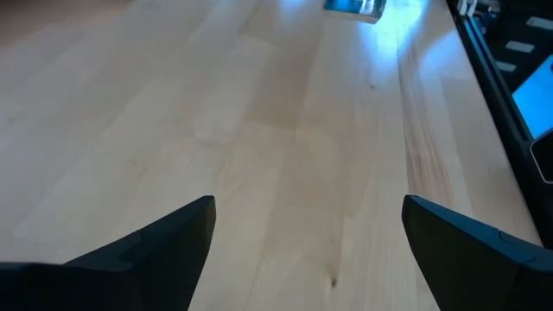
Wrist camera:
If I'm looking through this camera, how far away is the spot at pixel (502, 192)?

219 millimeters

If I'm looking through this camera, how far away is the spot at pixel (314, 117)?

247 millimeters

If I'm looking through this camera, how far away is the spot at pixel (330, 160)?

219 millimeters

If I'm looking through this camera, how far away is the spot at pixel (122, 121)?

220 millimeters

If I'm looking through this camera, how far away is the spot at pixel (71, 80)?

242 millimeters

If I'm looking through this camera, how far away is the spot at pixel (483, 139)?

255 millimeters

